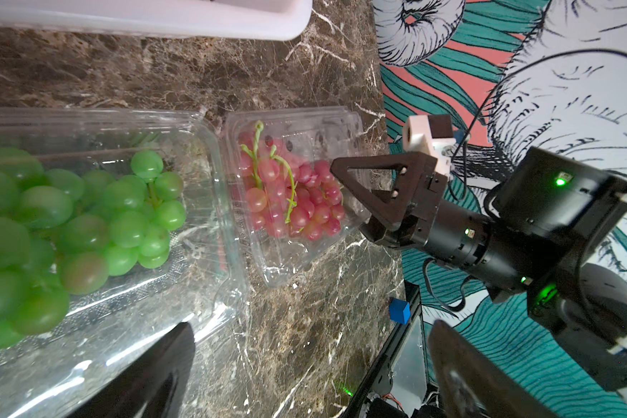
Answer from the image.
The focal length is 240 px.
You point straight at the container located at <37, 377> after moving 15.9 centimeters to the left and 6.4 centimeters down.
The gripper's vertical error to the white basket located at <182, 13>, expressed in its own frame, is 10.7 centimeters up.
The forward distance from the fingertips along the gripper's axis to the white basket is 6.3 centimeters.
Ignoring sideways offset, the container located at <37, 377> is ahead of the fingertips along the tool axis by 1.9 centimeters.
The side-to-side move that centers the gripper on the white basket is 5.4 centimeters to the left.
